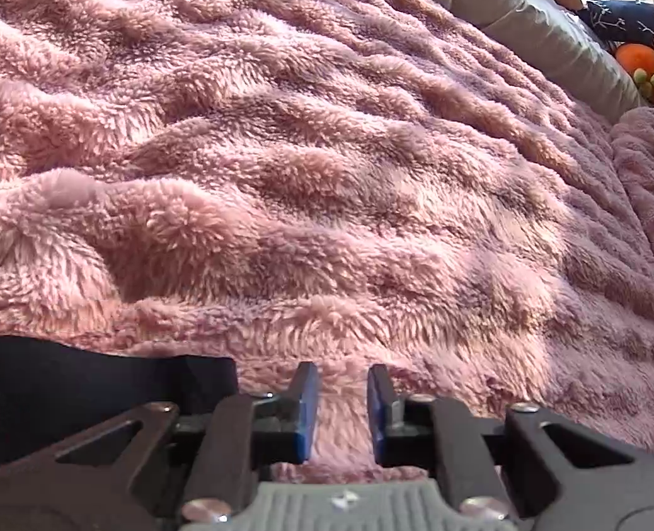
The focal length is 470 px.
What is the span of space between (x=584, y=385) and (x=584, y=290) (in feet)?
0.442

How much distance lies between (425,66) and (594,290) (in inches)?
12.54

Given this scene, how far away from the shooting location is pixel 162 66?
0.312 metres

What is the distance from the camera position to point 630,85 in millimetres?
965

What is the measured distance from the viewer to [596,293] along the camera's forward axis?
1.363ft

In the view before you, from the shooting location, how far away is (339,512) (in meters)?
0.057

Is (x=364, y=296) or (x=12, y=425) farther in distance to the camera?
(x=364, y=296)

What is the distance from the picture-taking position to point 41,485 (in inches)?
2.24

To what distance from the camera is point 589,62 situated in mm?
904

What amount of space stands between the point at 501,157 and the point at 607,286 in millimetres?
175

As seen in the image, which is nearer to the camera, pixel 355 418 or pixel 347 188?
pixel 355 418

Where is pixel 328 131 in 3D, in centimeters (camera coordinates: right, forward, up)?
(0.1, 33.7, 9.7)

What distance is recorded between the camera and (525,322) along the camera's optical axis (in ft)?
1.020

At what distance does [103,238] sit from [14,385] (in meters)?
0.083

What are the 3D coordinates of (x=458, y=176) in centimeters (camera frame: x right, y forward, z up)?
(11.1, 38.4, 7.5)

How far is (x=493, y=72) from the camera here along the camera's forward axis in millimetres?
653

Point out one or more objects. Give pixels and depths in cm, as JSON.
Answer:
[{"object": "orange toy", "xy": [637, 60], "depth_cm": 102.1}, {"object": "pants", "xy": [89, 381], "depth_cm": 16.8}, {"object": "blanket", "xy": [290, 123], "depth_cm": 32.9}]
